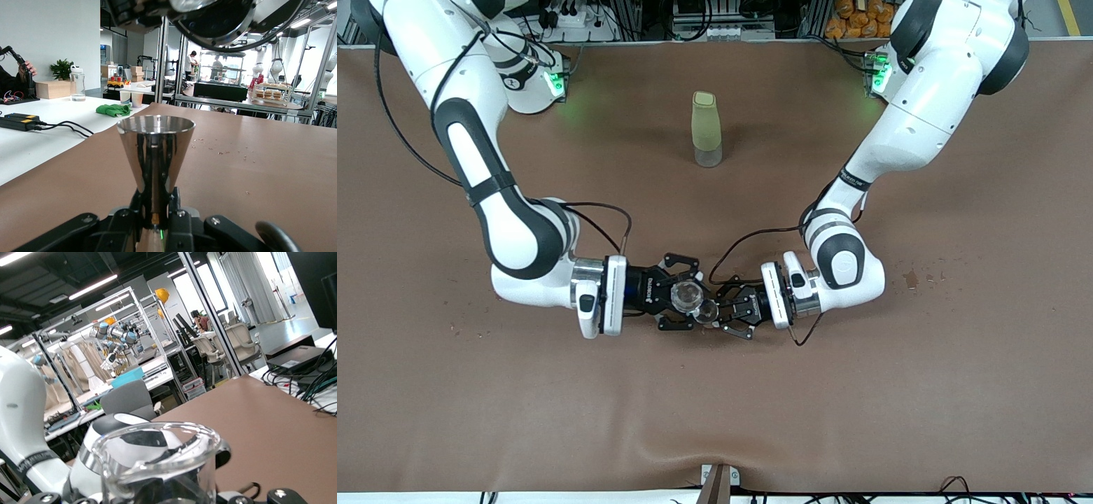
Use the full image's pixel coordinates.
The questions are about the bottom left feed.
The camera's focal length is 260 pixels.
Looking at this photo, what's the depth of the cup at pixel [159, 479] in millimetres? 124 millimetres
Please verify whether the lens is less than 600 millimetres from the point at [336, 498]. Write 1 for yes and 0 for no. 1
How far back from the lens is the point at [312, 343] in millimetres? 1189 millimetres
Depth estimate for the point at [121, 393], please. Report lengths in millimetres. 2363 millimetres
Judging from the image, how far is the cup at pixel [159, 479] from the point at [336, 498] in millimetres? 445 millimetres
